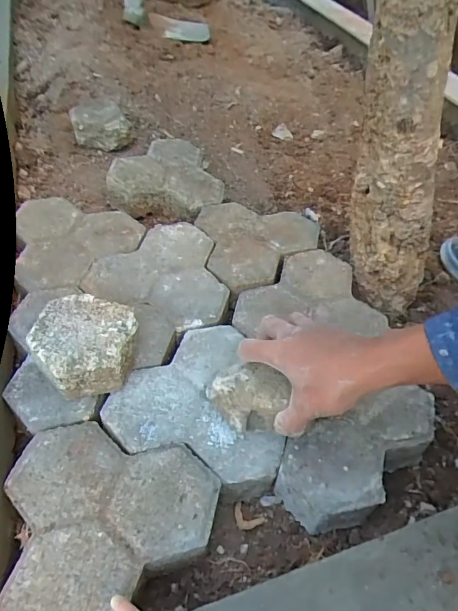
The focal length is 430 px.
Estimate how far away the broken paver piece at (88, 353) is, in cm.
46.2
